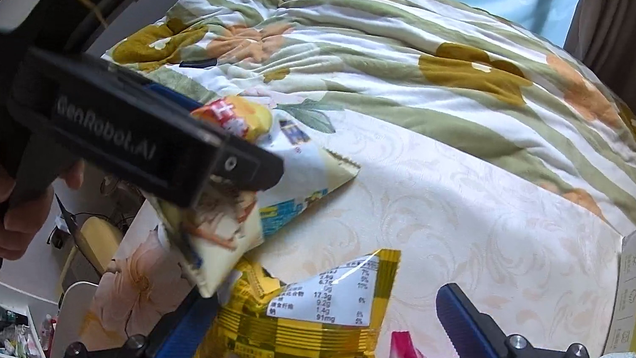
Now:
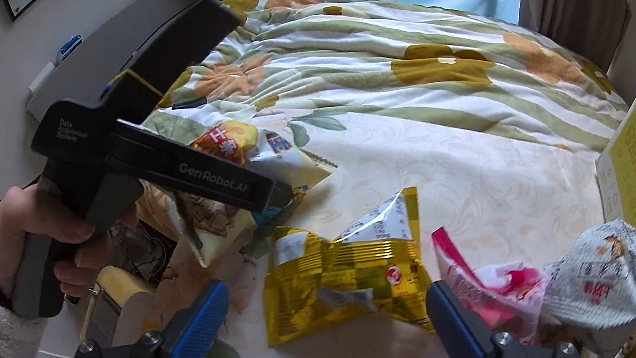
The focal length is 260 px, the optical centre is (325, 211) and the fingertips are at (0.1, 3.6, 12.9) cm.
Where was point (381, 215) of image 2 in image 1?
[333, 285]
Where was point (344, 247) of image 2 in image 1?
[267, 321]
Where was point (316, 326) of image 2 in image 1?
out of view
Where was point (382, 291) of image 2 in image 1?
out of view
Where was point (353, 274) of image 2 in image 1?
[271, 357]
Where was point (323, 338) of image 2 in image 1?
out of view
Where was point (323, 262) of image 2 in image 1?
[240, 329]
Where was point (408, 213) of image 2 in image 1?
[375, 288]
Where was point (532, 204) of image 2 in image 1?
[541, 285]
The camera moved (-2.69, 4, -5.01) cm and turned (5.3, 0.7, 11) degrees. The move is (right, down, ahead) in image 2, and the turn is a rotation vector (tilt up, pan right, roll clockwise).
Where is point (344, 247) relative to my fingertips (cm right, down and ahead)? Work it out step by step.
In image 1: (267, 321)
Lens distortion: small
Corrected for the turn = (267, 321) rotated by (-5.3, -0.7, -11) degrees = (286, 361)
Disparity in y = 361 - 247 = 114 px
Pixels from centre = 361 - 211 = 150 px
Depth = (focal length * move down - pixels from centre * move ahead) / disparity = (260 * 4 - 150 * (-5.01)) / 114 = (1040 - (-751.5)) / 114 = 1791.5 / 114 = 15.7 cm
Right of the camera = (x - centre x) * depth / focal length = (344 - 325) * 15.7 / 260 = 1.1 cm
Down from the camera = (y - centre y) * depth / focal length = (247 - 211) * 15.7 / 260 = 2.2 cm
From the fingertips = (right, down, depth) - fingertips = (1.1, 2.2, 15.7) - (0.1, 3.6, 12.9) = (1.0, -1.4, 2.8) cm
Between the fingers? no
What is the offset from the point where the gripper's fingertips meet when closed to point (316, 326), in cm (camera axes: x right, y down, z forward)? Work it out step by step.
In image 1: out of view, so can't triangulate
Estimated depth: about 16.2 cm
Right of the camera: about -0.6 cm
Down from the camera: about 7.7 cm
From the fingertips = (right, down, depth) - fingertips = (-0.6, 7.7, 16.2) - (0.1, 3.6, 12.9) = (-0.7, 4.1, 3.3) cm
Between the fingers? no
